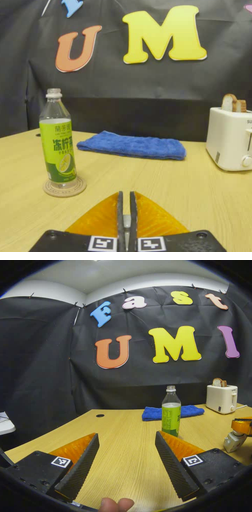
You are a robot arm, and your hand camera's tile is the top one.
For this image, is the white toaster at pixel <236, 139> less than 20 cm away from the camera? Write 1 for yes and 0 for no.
0
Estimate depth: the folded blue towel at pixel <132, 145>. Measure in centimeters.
52.6 cm
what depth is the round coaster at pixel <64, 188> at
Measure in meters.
0.286 m
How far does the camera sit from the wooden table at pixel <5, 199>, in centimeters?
21.5 cm
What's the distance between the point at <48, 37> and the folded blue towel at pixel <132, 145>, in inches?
38.1 in
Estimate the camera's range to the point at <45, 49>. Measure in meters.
0.836 m
